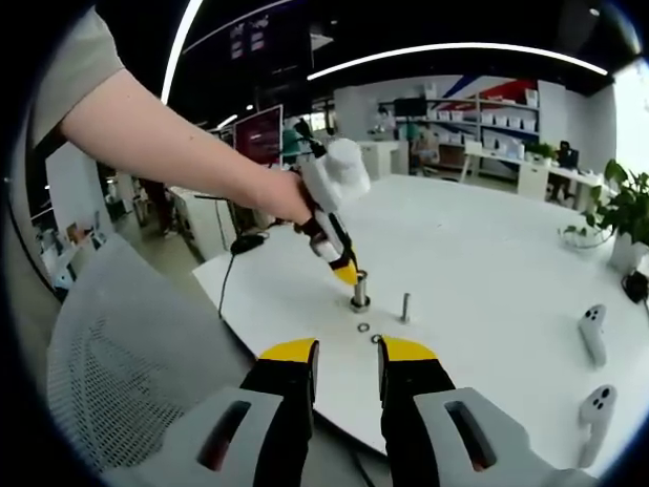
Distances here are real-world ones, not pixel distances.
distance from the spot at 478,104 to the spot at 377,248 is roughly 594 centimetres
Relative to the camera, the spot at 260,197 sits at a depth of 25 centimetres.
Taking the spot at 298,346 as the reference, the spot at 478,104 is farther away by 362 centimetres.
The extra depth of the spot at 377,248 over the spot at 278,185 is 30 centimetres.
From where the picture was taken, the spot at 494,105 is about 343 centimetres away.
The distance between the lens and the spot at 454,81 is 387 centimetres.
